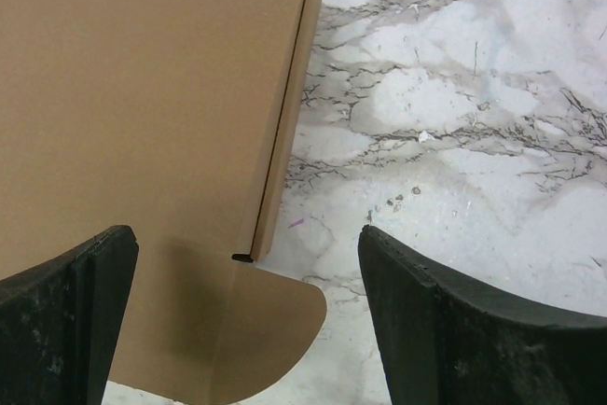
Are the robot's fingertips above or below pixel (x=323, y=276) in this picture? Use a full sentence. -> The robot's fingertips appear above pixel (x=323, y=276) in the picture.
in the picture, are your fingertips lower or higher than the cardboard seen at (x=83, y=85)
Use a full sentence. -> In the picture, the fingertips appear lower than the cardboard seen at (x=83, y=85).
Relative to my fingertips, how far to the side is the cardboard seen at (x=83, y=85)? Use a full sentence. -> The lateral shift required before the jaws line up with the cardboard seen at (x=83, y=85) is 83 mm left.
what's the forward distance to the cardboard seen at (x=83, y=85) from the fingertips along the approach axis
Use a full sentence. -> Ignoring sideways offset, the cardboard seen at (x=83, y=85) is ahead of the fingertips along the tool axis by 86 mm.
